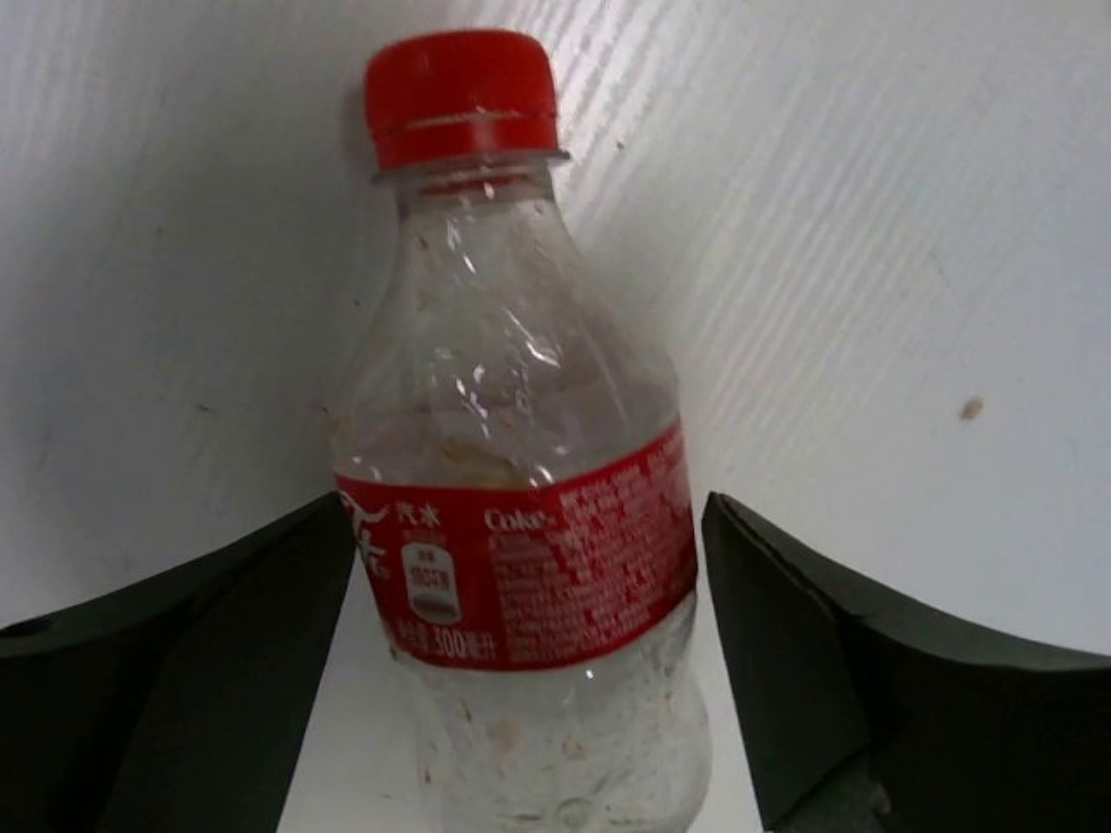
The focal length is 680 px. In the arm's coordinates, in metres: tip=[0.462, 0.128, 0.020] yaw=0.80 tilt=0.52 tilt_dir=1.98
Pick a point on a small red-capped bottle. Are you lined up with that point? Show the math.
Small red-capped bottle: at (507, 443)
Where the gripper would land: (527, 502)
Error right in the picture ≈ -0.011 m
Error up in the picture ≈ 0.036 m
Picture right, in the arm's axes = (cos(yaw), sin(yaw)) = (cos(0.80), sin(0.80)) = (0.697, 0.717)
Picture up, in the arm's axes = (-sin(yaw), cos(yaw)) = (-0.717, 0.697)
Move = error right × picture right + error up × picture up = -0.011 × (0.697, 0.717) + 0.036 × (-0.717, 0.697) = (-0.033, 0.017) m
Goal = tip + move = (0.462, 0.128) + (-0.033, 0.017) = (0.429, 0.145) m
Distance to move = √((-0.033)² + 0.017²) = 0.037 m
Lined up (within 0.02 m)? 0.037 ≥ 0.02, so no
